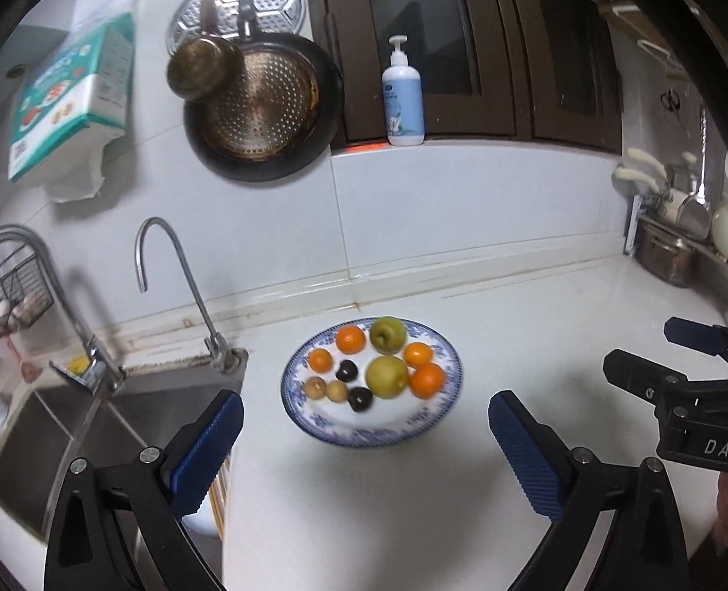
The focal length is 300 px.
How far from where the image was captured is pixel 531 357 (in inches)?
13.54

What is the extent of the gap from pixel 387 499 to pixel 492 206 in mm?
470

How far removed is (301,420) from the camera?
29.7 centimetres

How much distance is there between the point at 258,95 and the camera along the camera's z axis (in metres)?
0.299

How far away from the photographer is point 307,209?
43.1 centimetres

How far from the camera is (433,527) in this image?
18.9 centimetres

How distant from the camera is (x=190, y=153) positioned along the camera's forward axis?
35.2 cm

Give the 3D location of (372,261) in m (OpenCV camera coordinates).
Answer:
(0.014, -0.055, 0.492)

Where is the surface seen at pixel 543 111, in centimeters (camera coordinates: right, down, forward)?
(36.8, -38.6, 45.0)

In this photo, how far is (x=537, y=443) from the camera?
0.230 ft

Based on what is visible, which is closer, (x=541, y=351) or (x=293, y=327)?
(x=541, y=351)

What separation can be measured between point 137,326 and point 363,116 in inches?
22.24

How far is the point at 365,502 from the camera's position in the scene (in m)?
0.221

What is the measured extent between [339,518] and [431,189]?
45.3cm

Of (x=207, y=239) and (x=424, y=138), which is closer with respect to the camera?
(x=207, y=239)

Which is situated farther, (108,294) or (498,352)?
(108,294)

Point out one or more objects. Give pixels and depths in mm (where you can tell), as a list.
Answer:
- blue-and-white plate (370, 437): 272 mm
- metal pot (666, 260)
- soap bottle (402, 104): 379 mm
- steel sink (39, 444)

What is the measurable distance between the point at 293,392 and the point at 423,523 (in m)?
0.211
